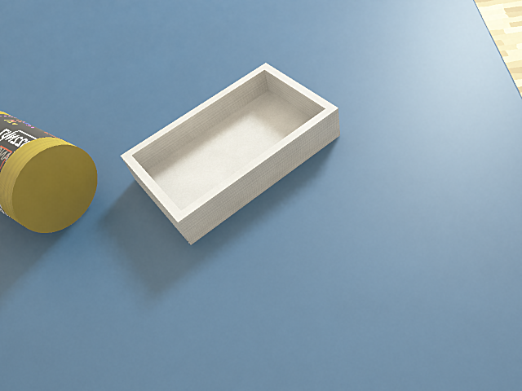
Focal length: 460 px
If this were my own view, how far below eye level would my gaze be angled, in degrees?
50
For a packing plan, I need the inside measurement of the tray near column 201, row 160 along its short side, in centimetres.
6.2
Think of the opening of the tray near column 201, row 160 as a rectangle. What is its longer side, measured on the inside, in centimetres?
10.9
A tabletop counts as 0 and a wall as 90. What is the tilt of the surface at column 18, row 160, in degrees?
9
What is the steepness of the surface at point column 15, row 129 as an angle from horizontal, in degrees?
28
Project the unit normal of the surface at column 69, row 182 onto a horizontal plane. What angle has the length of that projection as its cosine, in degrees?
0
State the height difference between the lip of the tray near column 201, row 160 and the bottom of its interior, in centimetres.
1.8
